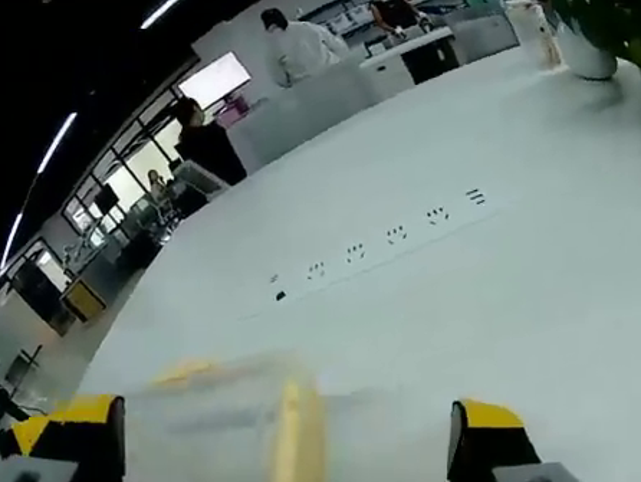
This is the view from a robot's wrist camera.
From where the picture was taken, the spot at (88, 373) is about 42.5 centimetres away.
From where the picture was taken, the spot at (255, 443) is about 16.9 centimetres away.
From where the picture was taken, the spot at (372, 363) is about 18.2 centimetres away.
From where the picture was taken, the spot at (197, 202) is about 412.2 centimetres away.
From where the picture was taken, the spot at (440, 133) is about 39.6 centimetres away.
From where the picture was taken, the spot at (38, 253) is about 422.4 centimetres away.
